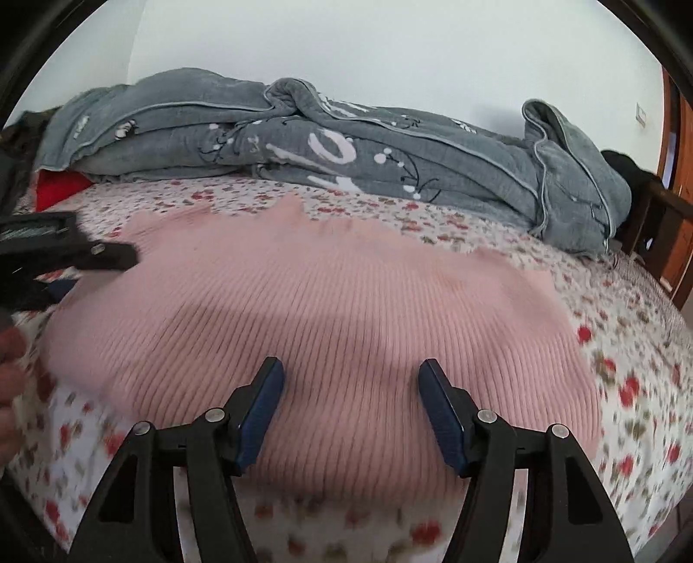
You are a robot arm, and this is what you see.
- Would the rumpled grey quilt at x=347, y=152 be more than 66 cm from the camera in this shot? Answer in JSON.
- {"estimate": false}
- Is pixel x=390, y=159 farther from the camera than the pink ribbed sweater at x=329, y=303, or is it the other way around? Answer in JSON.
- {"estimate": "pixel x=390, y=159"}
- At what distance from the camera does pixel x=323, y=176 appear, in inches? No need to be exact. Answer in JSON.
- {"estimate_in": 18}
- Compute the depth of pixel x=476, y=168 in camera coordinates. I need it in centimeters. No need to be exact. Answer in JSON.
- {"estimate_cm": 43}
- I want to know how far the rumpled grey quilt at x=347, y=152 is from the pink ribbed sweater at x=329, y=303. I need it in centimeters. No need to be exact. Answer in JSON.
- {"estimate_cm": 40}
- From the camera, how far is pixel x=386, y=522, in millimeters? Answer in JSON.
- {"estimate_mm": 75}
